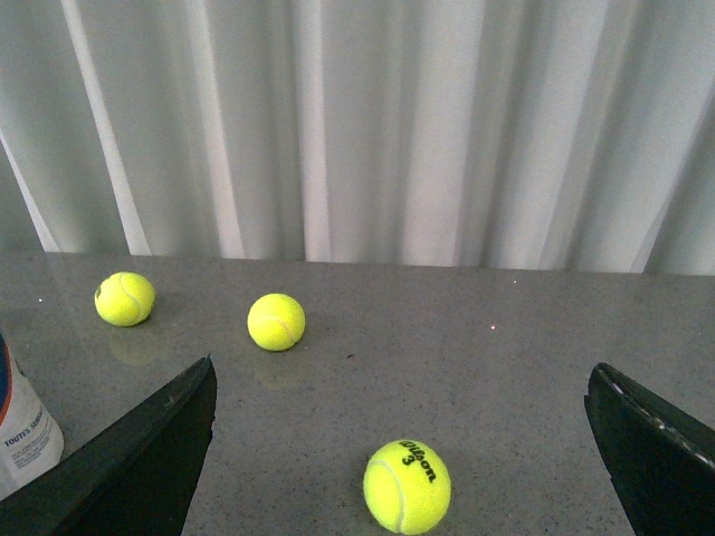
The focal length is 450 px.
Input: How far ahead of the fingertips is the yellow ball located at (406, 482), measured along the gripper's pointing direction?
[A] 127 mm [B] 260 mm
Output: A
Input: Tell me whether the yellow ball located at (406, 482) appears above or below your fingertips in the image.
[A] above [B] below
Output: B
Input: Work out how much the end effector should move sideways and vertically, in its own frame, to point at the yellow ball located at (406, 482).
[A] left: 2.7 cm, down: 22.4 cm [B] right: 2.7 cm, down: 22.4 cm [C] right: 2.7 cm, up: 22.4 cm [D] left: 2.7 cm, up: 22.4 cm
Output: B
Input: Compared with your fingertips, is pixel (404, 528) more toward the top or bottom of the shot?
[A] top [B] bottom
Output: B
